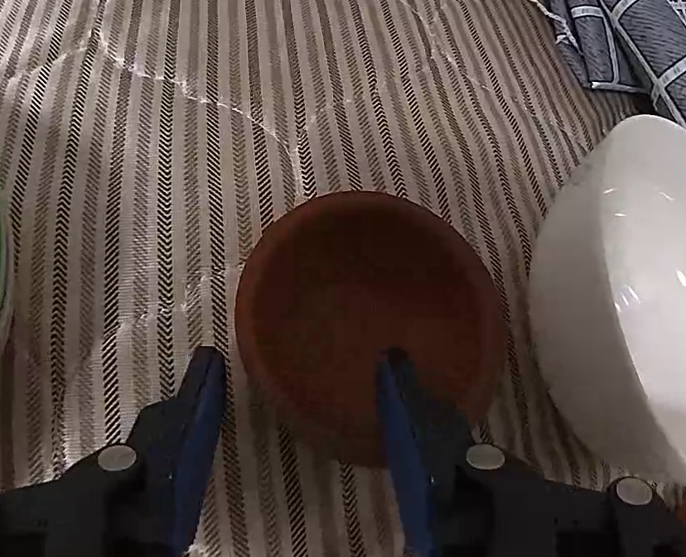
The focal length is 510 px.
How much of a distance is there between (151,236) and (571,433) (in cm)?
15.4

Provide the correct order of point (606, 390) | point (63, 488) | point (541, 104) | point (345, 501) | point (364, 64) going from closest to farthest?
point (63, 488) < point (606, 390) < point (345, 501) < point (364, 64) < point (541, 104)

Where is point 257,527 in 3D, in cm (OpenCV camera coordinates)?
(-2.2, 6.7, 12.4)

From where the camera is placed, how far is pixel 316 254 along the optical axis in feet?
0.439

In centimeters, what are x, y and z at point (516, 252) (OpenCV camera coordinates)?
(6.4, -0.9, 18.1)

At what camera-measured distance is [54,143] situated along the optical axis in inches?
5.64

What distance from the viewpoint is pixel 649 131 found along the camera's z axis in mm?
143

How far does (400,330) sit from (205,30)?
5.34 inches

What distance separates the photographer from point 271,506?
0.127 meters

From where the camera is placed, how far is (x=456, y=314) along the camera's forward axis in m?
0.139

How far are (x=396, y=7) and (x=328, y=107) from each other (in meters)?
0.078

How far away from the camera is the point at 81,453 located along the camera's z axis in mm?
116

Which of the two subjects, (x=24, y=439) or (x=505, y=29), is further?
(x=505, y=29)

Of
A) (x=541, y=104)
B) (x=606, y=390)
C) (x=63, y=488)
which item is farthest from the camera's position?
(x=541, y=104)

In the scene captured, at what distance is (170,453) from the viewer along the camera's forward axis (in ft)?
0.266

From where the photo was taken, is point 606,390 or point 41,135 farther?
point 41,135

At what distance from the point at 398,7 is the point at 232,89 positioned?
0.327 feet

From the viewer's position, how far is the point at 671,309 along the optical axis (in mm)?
170

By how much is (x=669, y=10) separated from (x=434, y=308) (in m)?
0.200

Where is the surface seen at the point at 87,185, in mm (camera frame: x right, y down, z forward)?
(-79, -28, 142)

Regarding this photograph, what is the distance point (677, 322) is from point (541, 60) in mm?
147

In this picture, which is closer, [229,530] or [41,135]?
[229,530]

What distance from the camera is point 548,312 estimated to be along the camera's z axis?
0.135 m
